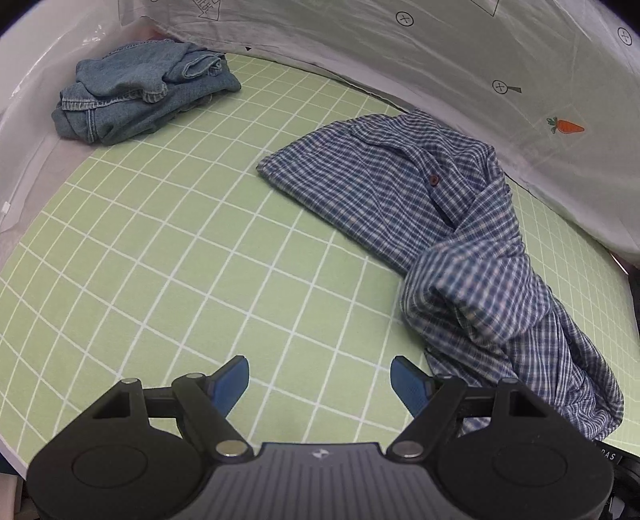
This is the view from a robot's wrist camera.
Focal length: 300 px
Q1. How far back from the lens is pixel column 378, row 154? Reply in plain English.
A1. Along the camera's viewing axis, pixel column 378, row 154 is 12.7 in out.

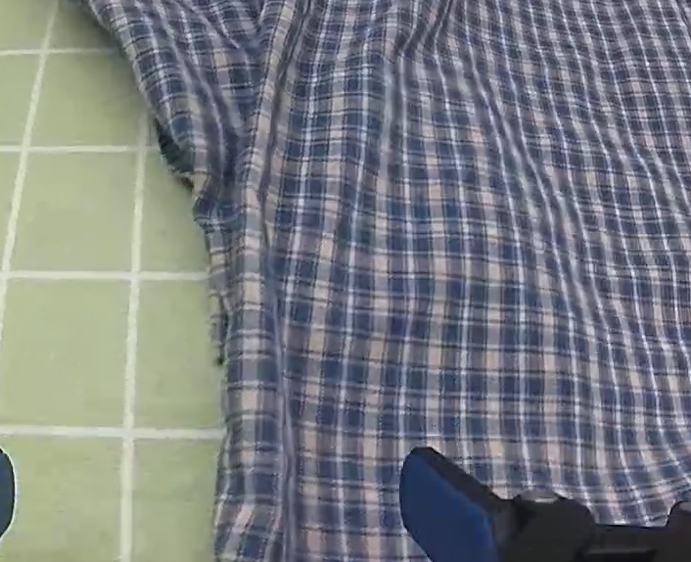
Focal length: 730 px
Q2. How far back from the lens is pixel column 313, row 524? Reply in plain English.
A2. Along the camera's viewing axis, pixel column 313, row 524 is 6.7 in out.

